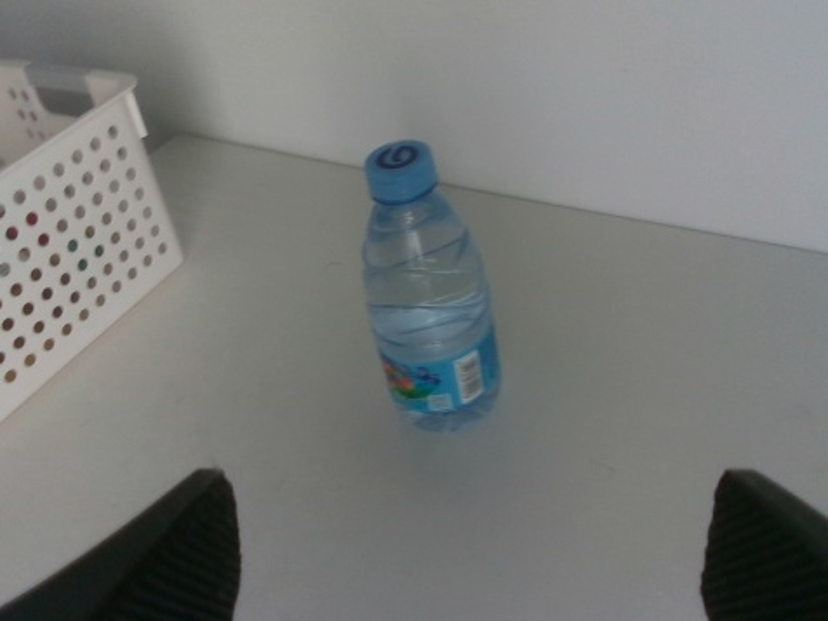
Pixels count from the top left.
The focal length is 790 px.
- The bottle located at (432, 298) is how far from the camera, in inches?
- 15.2 in
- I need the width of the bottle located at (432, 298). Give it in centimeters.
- 6.1 cm
